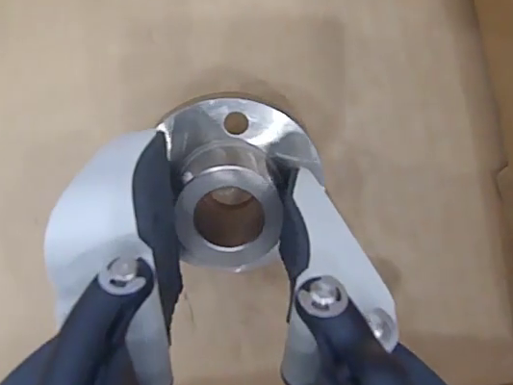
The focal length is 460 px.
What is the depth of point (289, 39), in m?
0.136
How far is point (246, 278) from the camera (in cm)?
15.8
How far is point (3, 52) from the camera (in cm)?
15.6
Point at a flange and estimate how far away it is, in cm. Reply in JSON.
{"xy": [233, 149], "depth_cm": 12.8}
